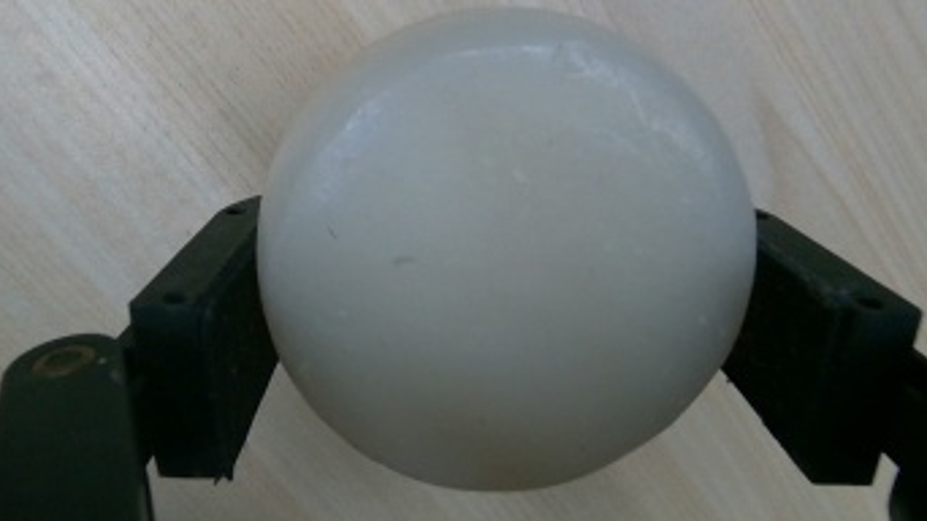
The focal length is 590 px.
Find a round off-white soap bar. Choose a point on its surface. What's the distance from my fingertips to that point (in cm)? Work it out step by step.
Where the fingertips would meet: pixel (481, 240), depth ≈ 11.2 cm
Round off-white soap bar: pixel (505, 248), depth ≈ 7.1 cm
Forward = object depth − fingertip depth = 7.1 − 11.2 = -4.1 cm
Right of the fingertips ≈ 0.0 cm
Down from the fingertips ≈ -0.2 cm
Straight-line distance = √(forward² + right² + down²) = √((-4.1)² + 0.0² + (-0.2)²) = 4.1 cm
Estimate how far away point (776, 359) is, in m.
0.079
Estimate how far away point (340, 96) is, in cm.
7.1
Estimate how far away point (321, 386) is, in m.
0.080
